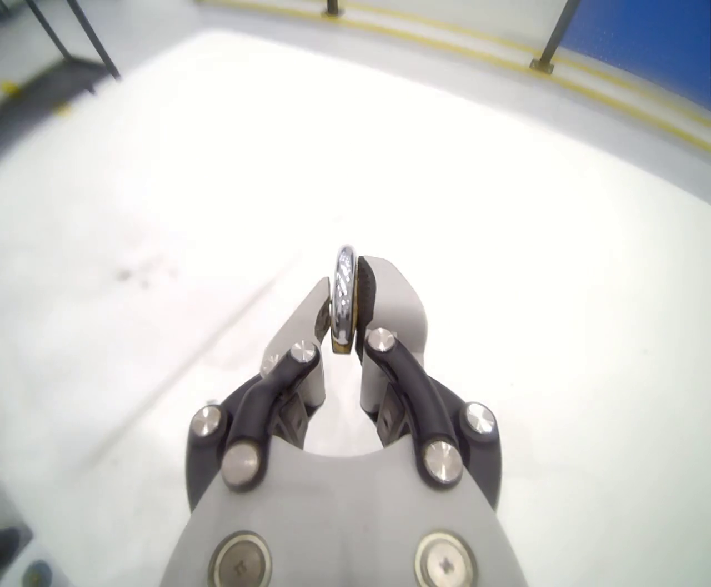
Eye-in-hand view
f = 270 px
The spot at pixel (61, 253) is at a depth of 9.9 in.
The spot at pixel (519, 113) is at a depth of 50.1 in.
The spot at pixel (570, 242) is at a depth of 9.8 in.
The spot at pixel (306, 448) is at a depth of 7.2 in.
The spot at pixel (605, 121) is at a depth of 48.7 in.
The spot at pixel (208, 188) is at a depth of 11.2 in.
